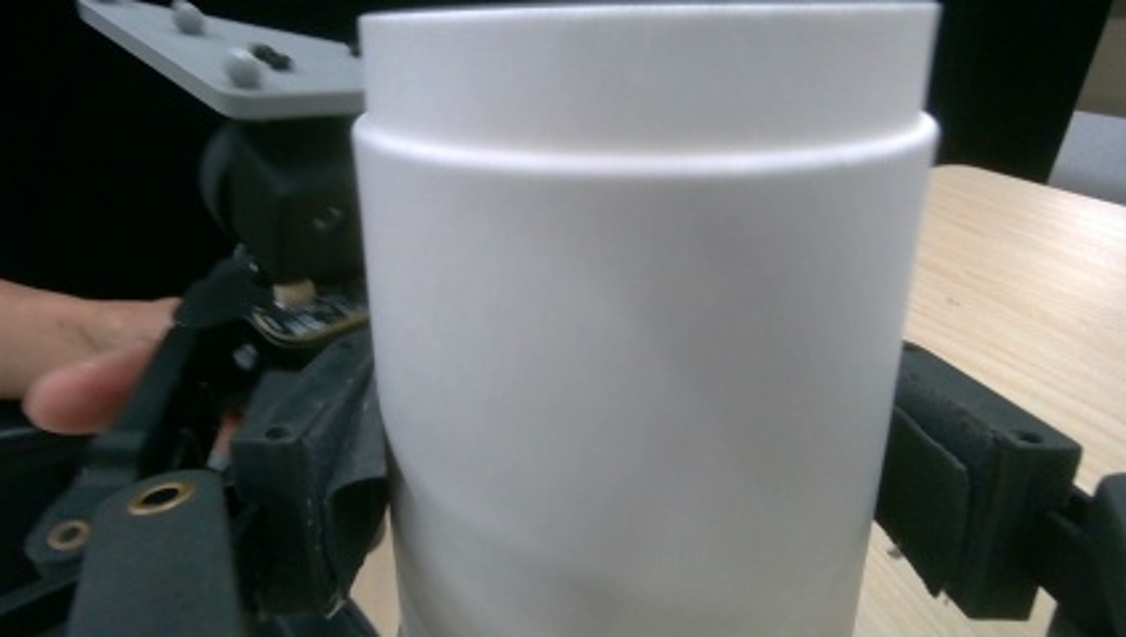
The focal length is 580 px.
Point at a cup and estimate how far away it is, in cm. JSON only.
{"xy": [638, 330], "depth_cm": 4.7}
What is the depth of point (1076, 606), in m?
0.062
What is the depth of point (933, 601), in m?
0.204
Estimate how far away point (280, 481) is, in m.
0.063
